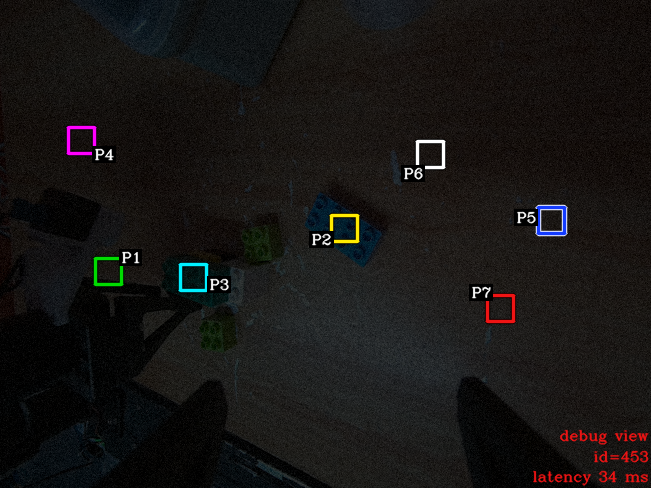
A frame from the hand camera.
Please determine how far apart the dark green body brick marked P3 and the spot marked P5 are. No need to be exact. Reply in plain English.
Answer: A string stretched from the dark green body brick marked P3 to the spot marked P5 would measure 29cm.
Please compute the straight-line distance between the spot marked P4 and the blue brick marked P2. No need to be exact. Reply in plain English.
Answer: The real-world distance between the spot marked P4 and the blue brick marked P2 is approximately 44cm.
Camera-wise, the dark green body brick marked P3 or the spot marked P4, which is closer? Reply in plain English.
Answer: Between the dark green body brick marked P3 and the spot marked P4, the one more in the foreground is the dark green body brick marked P3.
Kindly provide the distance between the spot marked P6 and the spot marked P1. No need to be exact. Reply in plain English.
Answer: The Euclidean distance from the spot marked P6 to the spot marked P1 measures 46cm.
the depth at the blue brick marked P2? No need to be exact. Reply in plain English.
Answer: The camera's distance to the blue brick marked P2 comes out to 23cm.
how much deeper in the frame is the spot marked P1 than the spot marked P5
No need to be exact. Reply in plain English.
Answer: The difference in camera distance, the spot marked P1 minus the spot marked P5, is 24cm.
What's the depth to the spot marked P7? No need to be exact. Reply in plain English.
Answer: The spot marked P7 appears at a camera distance of 20cm.
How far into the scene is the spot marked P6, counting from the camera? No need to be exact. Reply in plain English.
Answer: The spot marked P6 sits 21cm from the camera.
